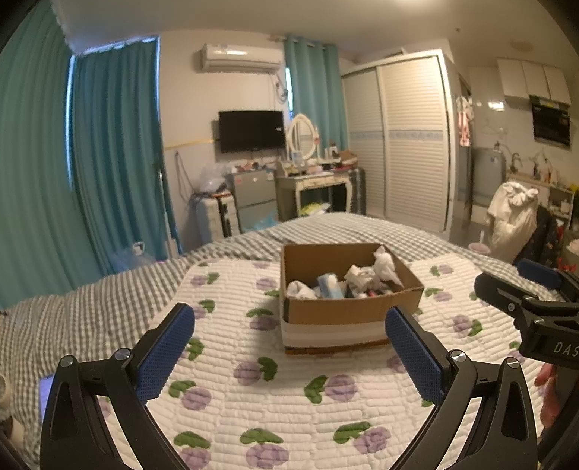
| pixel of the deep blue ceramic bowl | not in the image |
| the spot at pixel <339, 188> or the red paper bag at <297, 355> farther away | no red paper bag visible |
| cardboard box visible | yes |
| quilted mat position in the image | <260, 411> |
